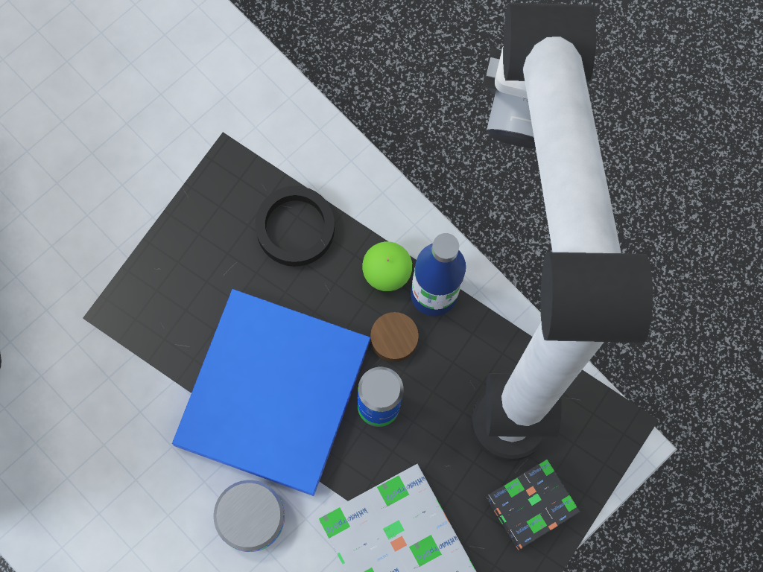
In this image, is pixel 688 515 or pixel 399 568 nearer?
pixel 399 568

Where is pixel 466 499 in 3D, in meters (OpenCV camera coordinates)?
(0.105, 0.264, 1.756)

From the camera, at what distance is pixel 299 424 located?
5.729 ft

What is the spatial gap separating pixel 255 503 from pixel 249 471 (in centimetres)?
4.1

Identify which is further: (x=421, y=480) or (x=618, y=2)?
(x=618, y=2)

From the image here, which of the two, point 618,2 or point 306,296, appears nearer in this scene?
point 306,296

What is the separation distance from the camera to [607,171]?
273.0 centimetres

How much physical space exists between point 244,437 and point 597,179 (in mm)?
697

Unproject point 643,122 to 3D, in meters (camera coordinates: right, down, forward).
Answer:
(0.509, -0.318, 2.755)

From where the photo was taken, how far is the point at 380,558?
5.626 ft

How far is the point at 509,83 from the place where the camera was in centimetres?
148.3

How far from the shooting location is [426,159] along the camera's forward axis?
8.949 feet

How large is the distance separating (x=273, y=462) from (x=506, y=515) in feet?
0.952

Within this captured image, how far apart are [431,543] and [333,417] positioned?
194mm

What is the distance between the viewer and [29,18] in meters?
1.895

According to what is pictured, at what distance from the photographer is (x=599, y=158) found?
123.3 centimetres

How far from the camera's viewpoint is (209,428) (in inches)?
68.60

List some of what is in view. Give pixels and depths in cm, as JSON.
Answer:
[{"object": "cylinder", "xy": [394, 337], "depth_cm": 178.0}]
